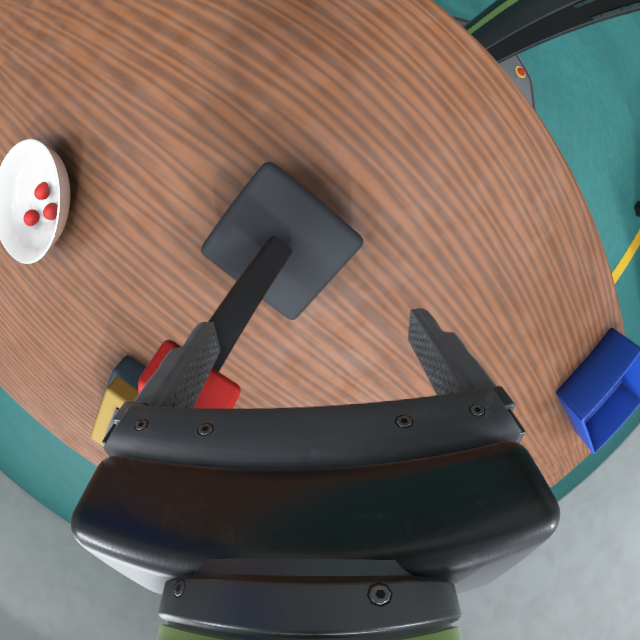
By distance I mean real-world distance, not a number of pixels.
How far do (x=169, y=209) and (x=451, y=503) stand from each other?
371 millimetres

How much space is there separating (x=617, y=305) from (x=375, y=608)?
71.9 centimetres

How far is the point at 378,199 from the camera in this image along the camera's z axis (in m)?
0.315

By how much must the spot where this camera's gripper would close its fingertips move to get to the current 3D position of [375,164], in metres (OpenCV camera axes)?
(0.067, -0.181, 0.134)

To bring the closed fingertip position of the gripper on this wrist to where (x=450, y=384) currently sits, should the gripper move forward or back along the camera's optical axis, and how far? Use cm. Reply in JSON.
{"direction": "back", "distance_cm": 5.7}

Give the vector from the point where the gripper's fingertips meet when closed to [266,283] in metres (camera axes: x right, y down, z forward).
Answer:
(-0.036, -0.034, 0.058)

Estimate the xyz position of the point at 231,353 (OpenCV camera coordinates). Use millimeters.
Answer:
(-122, 46, 393)

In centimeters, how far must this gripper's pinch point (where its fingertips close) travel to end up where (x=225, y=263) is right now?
14.4

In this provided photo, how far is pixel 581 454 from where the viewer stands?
630mm

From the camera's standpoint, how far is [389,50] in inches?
9.23

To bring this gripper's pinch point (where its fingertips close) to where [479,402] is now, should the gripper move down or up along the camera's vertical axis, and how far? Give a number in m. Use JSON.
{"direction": "down", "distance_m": 0.016}

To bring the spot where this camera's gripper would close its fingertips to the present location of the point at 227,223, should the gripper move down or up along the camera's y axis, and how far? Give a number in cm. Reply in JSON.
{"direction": "up", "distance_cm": 9.3}

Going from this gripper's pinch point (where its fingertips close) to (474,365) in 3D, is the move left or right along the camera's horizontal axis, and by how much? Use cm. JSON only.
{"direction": "right", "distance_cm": 6.6}

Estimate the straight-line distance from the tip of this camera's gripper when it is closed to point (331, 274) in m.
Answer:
0.123

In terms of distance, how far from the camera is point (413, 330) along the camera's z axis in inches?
6.08

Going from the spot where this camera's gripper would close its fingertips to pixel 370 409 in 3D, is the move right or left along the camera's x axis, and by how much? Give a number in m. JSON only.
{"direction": "right", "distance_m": 0.018}

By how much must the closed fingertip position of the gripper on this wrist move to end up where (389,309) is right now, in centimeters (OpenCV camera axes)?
(9.4, -2.0, 21.2)

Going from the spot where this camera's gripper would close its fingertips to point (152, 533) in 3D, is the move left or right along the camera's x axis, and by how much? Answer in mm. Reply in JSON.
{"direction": "left", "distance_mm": 28}

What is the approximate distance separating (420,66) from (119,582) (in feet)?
17.849

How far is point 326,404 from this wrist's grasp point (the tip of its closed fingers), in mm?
302
